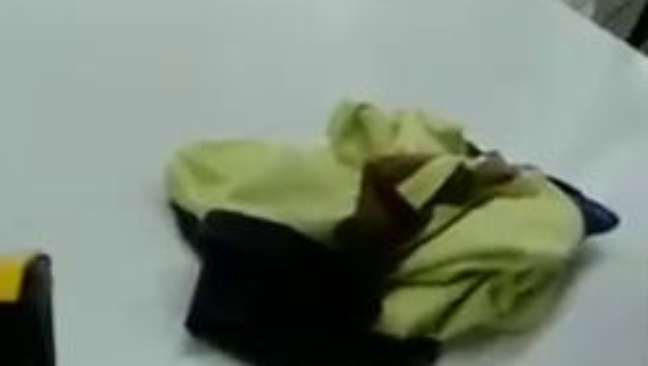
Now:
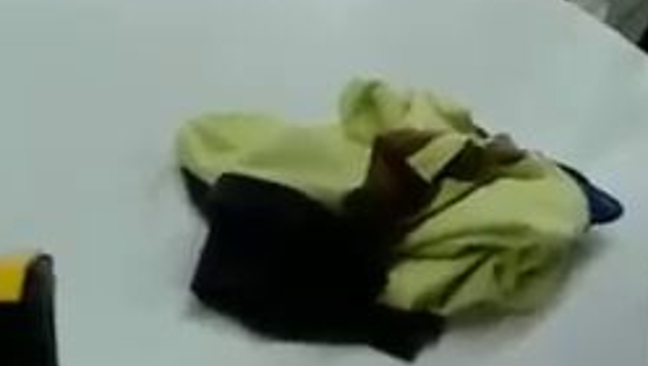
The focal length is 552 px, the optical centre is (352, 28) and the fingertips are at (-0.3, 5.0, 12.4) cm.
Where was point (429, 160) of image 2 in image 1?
[420, 187]
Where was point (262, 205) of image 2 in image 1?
[253, 240]
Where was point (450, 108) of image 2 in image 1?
[441, 126]
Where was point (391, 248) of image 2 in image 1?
[384, 277]
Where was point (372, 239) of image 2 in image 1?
[365, 268]
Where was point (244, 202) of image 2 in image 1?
[235, 238]
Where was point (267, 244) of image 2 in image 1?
[260, 279]
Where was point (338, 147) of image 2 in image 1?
[329, 172]
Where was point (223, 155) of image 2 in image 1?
[212, 188]
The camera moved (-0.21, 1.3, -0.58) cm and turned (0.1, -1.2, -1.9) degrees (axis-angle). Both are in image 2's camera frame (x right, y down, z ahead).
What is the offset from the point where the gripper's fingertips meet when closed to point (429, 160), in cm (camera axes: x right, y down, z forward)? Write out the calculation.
Same point in image 1: (420, 187)
Lens distortion: small
Without the rotation = (420, 187) rotated by (-0.1, 1.2, 1.9) degrees = (426, 191)
Shift in y = 191 − 160 = 31 px
Pixels from centre = 191 − 28 = 163 px
Depth = (focal length × move down − pixels from centre × move ahead) ÷ shift = (552 × 1.3 − 163 × (-0.58)) ÷ 31 = (717.6 − (-94.54)) ÷ 31 = 812.14 ÷ 31 = 26.2 cm
Right of the camera ≈ 3.8 cm
Down from the camera ≈ 6.4 cm
From the fingertips = (right, down, depth) − fingertips = (3.8, 6.4, 26.2) − (-0.3, 5.0, 12.4) = (4.1, 1.4, 13.8) cm
Is that point where the fingertips would close? no
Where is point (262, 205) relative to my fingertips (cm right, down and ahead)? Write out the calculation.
Same point in image 1: (253, 240)
Lens distortion: too large to triangulate
Estimated depth ≈ 22.3 cm
Right of the camera ≈ -3.8 cm
Down from the camera ≈ 7.5 cm
From the fingertips = (right, down, depth) − fingertips = (-3.8, 7.5, 22.3) − (-0.3, 5.0, 12.4) = (-3.5, 2.5, 9.9) cm
Is that point where the fingertips would close? no
